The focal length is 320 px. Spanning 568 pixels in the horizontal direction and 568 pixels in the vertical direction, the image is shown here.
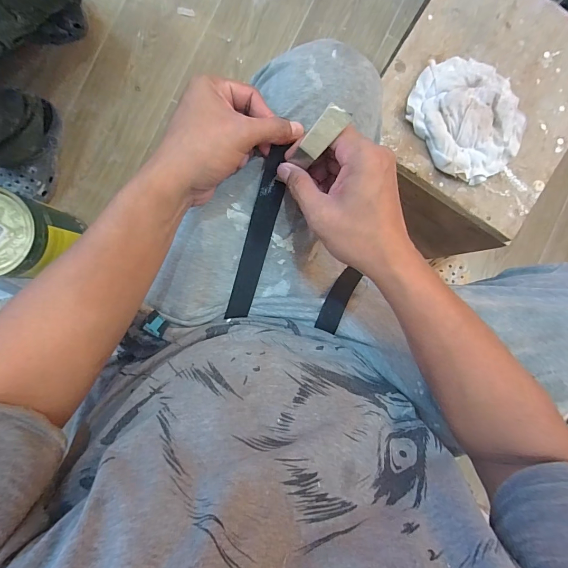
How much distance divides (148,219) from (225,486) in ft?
0.646

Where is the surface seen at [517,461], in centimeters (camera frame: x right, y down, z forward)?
(20.4, 15.5, 28.1)

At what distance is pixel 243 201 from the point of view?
32.1 cm

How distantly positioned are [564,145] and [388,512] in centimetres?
58.5

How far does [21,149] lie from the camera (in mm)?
622

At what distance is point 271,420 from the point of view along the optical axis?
0.254 metres

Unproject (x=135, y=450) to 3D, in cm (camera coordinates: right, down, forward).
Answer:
(-10.6, 11.9, 23.1)

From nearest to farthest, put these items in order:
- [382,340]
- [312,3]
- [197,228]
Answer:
[197,228] < [382,340] < [312,3]

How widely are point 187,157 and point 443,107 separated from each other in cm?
41.3

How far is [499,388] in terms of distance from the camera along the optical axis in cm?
26.8

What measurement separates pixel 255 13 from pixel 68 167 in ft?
1.955

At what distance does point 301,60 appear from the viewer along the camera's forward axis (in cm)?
29.8

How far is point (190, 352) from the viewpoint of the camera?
11.84 inches

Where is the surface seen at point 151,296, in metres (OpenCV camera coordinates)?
(-0.145, 0.014, 0.351)

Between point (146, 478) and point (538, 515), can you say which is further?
point (538, 515)

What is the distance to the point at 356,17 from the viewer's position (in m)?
0.813

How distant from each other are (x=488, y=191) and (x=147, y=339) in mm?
521

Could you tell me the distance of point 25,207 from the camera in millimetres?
578

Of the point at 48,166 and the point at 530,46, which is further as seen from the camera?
the point at 48,166

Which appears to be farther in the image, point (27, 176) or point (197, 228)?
point (27, 176)

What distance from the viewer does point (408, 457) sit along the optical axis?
0.293 meters

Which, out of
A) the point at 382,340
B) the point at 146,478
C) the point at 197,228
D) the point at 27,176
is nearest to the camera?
the point at 146,478

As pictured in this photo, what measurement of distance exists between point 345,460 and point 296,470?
1.88 inches
